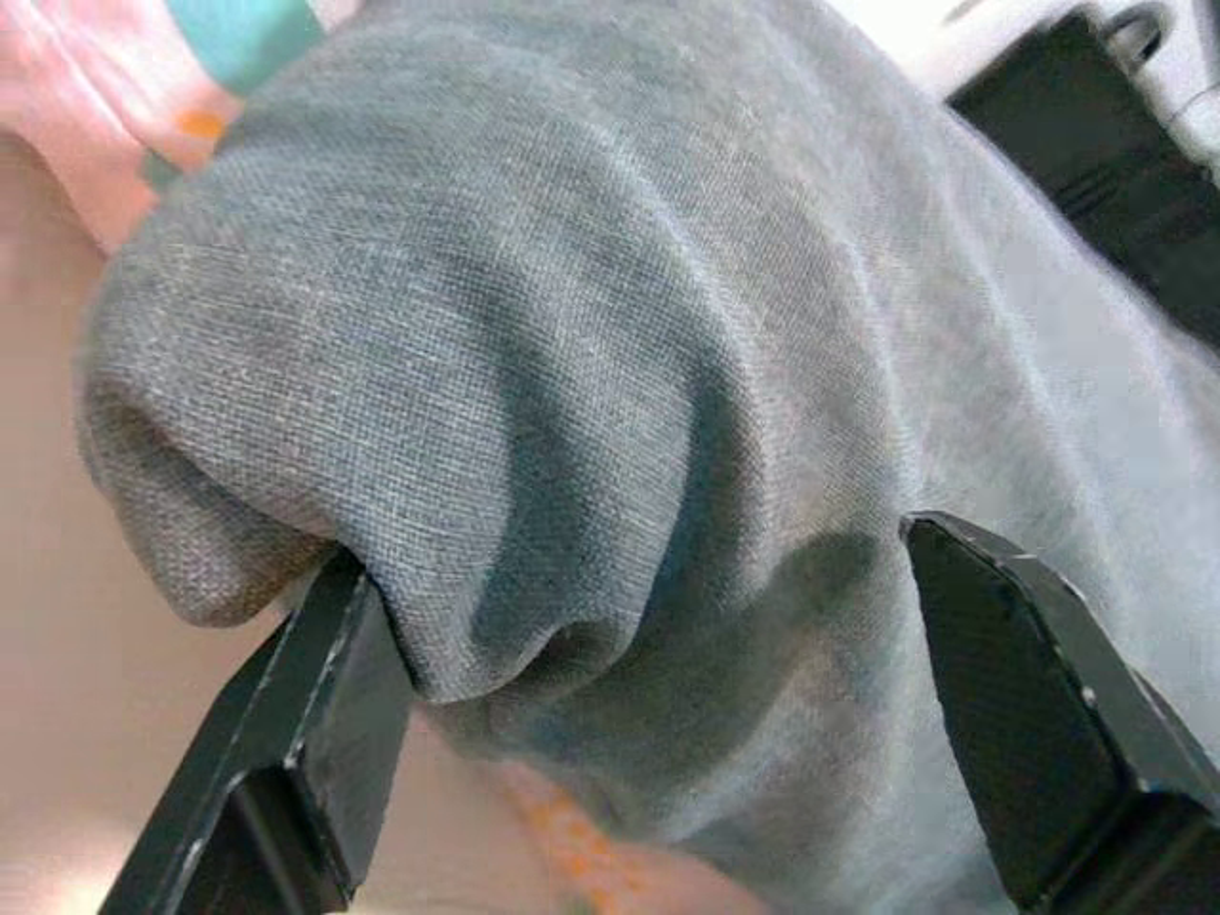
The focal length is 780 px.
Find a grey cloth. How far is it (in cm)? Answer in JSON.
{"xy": [631, 382], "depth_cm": 9.7}
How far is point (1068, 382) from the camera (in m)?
0.159
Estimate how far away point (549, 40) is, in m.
0.112
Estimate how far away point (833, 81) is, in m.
0.145
